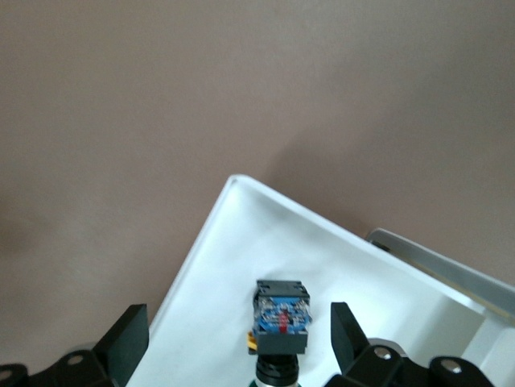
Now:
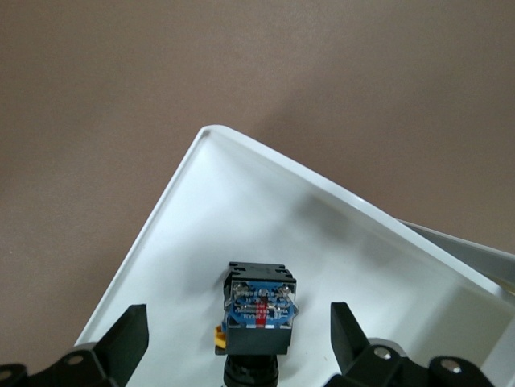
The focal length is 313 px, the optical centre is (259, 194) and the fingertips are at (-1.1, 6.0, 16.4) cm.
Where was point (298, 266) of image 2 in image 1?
[312, 282]
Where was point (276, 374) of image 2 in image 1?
[297, 369]
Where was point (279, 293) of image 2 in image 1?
[297, 305]
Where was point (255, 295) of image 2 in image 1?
[278, 308]
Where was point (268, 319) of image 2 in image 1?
[289, 327]
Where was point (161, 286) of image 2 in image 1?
[203, 302]
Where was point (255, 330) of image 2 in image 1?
[279, 335]
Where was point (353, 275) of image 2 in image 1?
[358, 288]
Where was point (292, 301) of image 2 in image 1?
[307, 312]
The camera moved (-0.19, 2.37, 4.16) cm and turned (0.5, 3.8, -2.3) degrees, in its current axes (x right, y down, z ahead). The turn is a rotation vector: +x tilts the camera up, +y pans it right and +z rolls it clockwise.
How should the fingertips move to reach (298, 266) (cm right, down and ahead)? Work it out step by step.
Match in image 1: (312, 282)
Lens distortion: small
With the camera's turn undone = (312, 282) rotated by (-0.5, -3.8, 2.3) degrees = (287, 286)
Shift in y = 286 - 266 = 20 px
Pixels from centre = 286 - 194 = 92 px
Depth = (focal length * move down - pixels from centre * move ahead) / shift = (313 * 2.37 - 92 * 4.16) / 20 = (741.81 - 382.72) / 20 = 359.09 / 20 = 18.0 cm
Right of the camera = (x - centre x) * depth / focal length = (298 - 259) * 18.0 / 313 = 2.2 cm
Down from the camera = (y - centre y) * depth / focal length = (266 - 194) * 18.0 / 313 = 4.1 cm
Offset = (right, down, depth) - fingertips = (2.2, 4.1, 18.0) - (-1.1, 6.0, 16.4) = (3.3, -1.9, 1.6) cm
Between the fingers? no
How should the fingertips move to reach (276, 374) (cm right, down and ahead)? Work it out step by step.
Match in image 1: (297, 369)
Lens distortion: small
With the camera's turn undone = (297, 369) rotated by (-0.5, -3.8, 2.3) degrees = (269, 373)
Shift in x = 269 - 276 = -7 px, too small to triangulate
Depth ~ 16.3 cm
Right of the camera = (x - centre x) * depth / focal length = (276 - 259) * 16.3 / 313 = 0.9 cm
Down from the camera = (y - centre y) * depth / focal length = (374 - 194) * 16.3 / 313 = 9.4 cm
Offset = (right, down, depth) - fingertips = (0.9, 9.4, 16.3) - (-1.1, 6.0, 16.4) = (2.0, 3.4, -0.1) cm
Between the fingers? no
